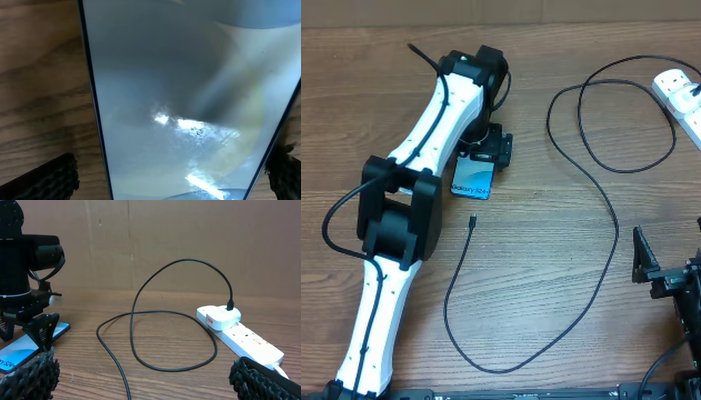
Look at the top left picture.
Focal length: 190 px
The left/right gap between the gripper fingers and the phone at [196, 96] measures 1.1 centimeters right.
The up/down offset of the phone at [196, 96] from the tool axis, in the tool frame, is 4.2 centimeters up.
